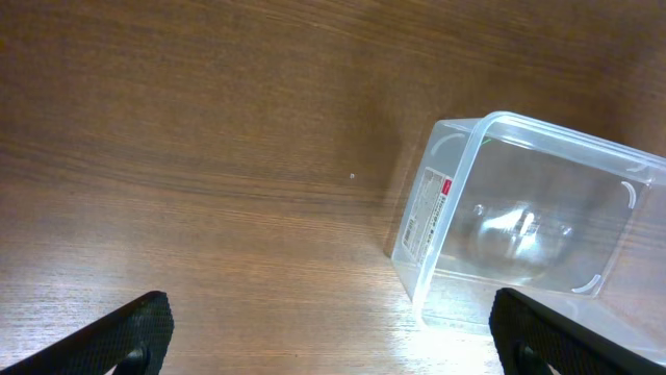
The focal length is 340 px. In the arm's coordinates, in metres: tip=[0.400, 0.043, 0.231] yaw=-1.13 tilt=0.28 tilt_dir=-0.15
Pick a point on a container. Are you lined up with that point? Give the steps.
Container: at (535, 215)
Going straight down, the gripper lands at: (294, 167)
Offset right in the image ≈ 0.276 m
Offset up in the image ≈ -0.062 m
Image right, in the arm's axes = (cos(yaw), sin(yaw)) = (cos(-1.13), sin(-1.13)) = (0.427, -0.904)
Image up, in the arm's axes = (-sin(yaw), cos(yaw)) = (0.904, 0.427)
Move = offset right × image right + offset up × image up = 0.276 × (0.427, -0.904) + (-0.062) × (0.904, 0.427) = (0.062, -0.276) m
Target = tip + move = (0.400, 0.043) + (0.062, -0.276) = (0.462, -0.233) m
Distance to move = √(0.062² + (-0.276)²) = 0.283 m
Lined up (within 0.02 m)? 0.283 ≥ 0.02, so no
